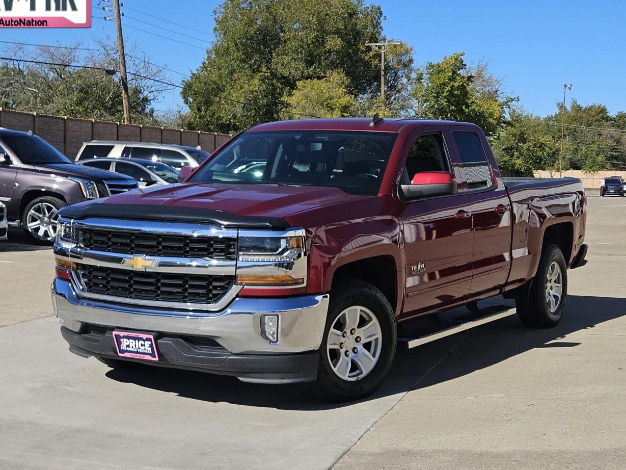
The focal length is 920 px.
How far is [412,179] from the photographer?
22.9 feet

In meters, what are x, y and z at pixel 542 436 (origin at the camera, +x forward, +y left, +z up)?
(5.53, -1.39, -1.22)

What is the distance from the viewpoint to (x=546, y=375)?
7113 mm

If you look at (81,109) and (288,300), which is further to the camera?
(81,109)

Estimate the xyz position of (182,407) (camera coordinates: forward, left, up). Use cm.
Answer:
(621, 88, -116)

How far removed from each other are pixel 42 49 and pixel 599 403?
213 feet

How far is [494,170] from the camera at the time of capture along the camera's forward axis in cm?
836

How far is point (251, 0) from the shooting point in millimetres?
72690

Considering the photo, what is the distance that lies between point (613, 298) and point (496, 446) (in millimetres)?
6690

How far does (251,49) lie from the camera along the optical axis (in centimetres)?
7227

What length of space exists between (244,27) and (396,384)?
220 ft

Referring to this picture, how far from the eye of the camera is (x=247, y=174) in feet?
24.2

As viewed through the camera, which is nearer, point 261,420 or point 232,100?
point 261,420

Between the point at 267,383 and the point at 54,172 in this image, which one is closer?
the point at 267,383

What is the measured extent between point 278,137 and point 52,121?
85.5 feet

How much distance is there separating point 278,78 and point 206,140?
28308 mm

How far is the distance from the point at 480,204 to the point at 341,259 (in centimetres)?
215

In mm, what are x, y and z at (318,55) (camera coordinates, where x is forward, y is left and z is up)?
(71045, -399, 13829)

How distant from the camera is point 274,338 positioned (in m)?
5.75

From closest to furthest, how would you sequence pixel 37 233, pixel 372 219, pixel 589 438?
pixel 589 438 → pixel 372 219 → pixel 37 233

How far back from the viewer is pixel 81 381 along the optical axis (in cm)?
690

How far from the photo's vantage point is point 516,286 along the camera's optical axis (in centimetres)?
864

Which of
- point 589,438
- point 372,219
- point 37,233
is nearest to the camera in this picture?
point 589,438
